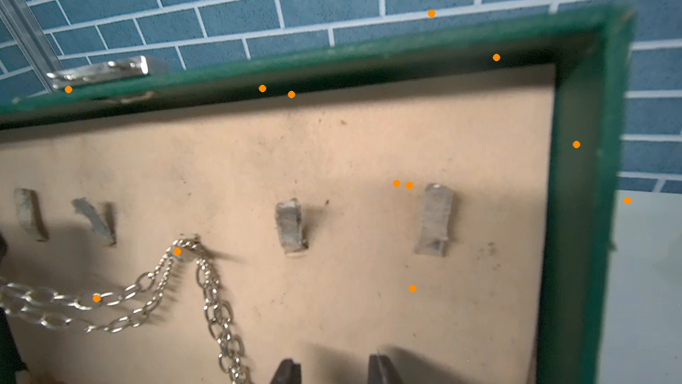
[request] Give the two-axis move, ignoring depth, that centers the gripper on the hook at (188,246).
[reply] Left by 5.0 centimetres, then up by 2.0 centimetres
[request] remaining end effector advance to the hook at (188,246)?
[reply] 3.0 centimetres
